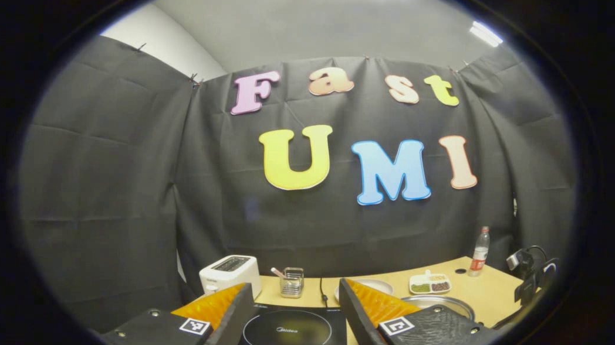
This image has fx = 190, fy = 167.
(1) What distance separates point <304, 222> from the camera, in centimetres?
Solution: roughly 81.3 centimetres
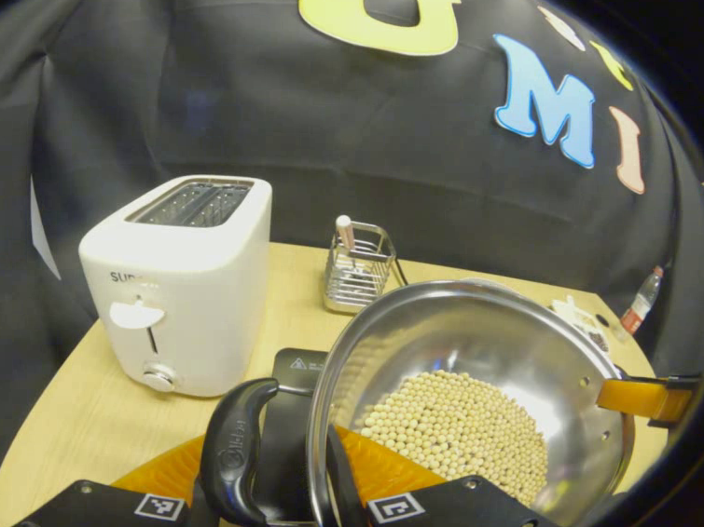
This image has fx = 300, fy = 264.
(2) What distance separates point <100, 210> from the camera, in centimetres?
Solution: roughly 44.5 centimetres
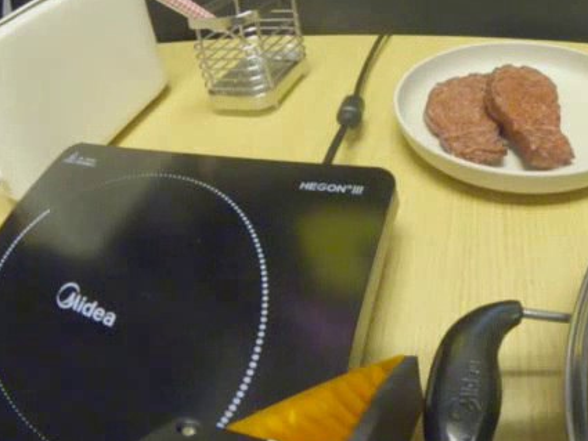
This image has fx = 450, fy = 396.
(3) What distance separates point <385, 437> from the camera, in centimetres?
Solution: roughly 11.7 centimetres
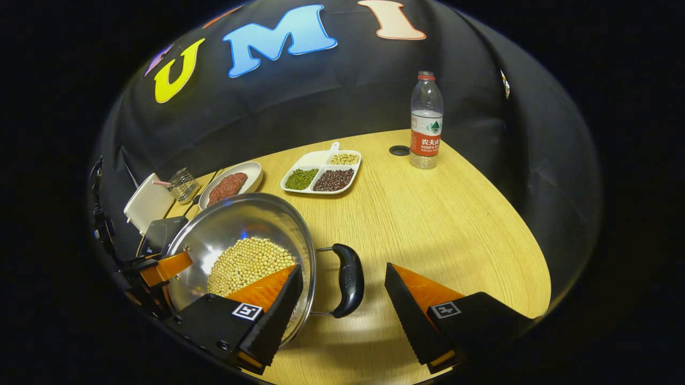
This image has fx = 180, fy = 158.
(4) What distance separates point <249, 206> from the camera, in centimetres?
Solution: roughly 23.1 centimetres
